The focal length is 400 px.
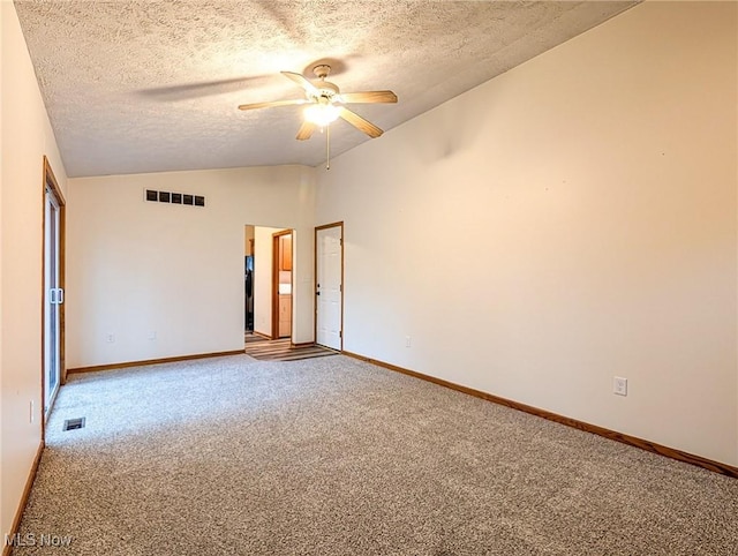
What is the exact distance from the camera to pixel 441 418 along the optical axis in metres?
3.31

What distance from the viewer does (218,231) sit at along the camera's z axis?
576 cm

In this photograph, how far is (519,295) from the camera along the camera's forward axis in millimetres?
3572

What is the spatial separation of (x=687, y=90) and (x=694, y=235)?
937 mm

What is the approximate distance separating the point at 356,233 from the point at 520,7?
11.4 feet

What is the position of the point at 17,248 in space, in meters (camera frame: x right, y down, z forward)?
(-1.68, -0.14, 1.92)

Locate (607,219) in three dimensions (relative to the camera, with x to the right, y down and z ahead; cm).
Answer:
(177, -43, 297)

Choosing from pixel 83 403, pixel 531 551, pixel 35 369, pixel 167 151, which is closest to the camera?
pixel 531 551

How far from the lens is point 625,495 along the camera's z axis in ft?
7.02

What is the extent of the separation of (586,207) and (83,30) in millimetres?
3392

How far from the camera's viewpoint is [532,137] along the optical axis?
347 cm

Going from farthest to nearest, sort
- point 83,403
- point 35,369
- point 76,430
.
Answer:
point 83,403 → point 76,430 → point 35,369

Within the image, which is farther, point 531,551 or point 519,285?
point 519,285

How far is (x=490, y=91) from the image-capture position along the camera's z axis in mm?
3809

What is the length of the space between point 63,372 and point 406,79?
4.74 metres

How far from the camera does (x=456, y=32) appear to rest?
284 cm

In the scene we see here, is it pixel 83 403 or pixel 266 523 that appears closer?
pixel 266 523

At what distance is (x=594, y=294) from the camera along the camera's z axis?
3.05m

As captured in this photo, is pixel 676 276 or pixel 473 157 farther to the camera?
pixel 473 157

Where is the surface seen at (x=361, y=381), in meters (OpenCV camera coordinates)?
(-0.08, 1.15, 4.46)

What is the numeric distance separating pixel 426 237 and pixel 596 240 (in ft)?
6.08

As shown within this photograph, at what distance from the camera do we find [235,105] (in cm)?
345

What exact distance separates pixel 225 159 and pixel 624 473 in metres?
5.19
